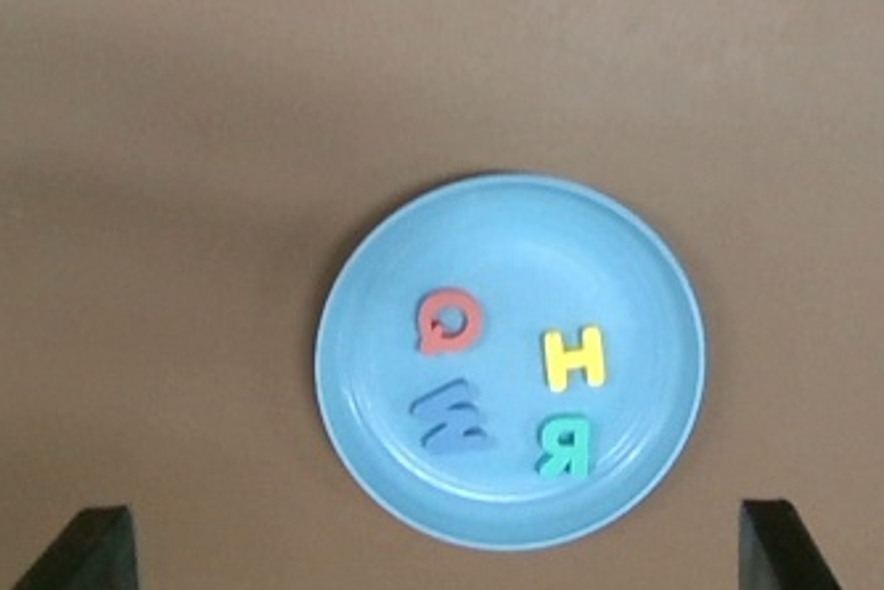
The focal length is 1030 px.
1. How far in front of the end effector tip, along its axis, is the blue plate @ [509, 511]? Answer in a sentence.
The approach depth from the fingertips to the blue plate @ [509, 511] is about 35.5 centimetres.
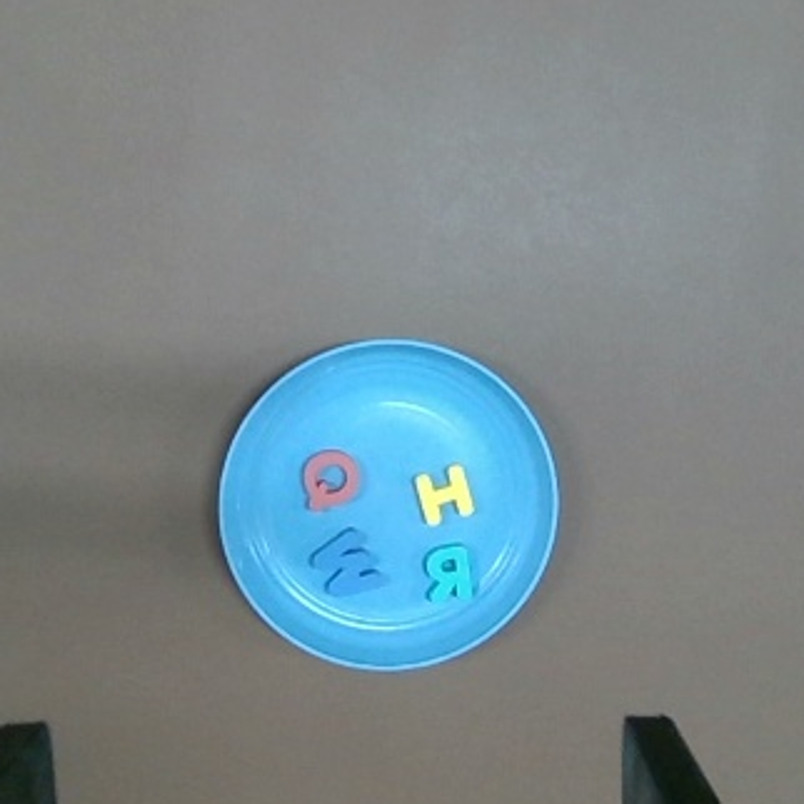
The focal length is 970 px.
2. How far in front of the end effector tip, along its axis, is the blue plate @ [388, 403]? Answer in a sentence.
The approach depth from the fingertips to the blue plate @ [388, 403] is about 40.8 centimetres.
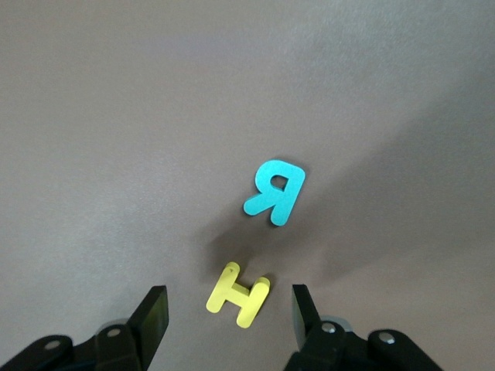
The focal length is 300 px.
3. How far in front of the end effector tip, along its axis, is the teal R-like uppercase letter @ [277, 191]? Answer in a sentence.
The approach depth from the fingertips to the teal R-like uppercase letter @ [277, 191] is about 0.7 centimetres.
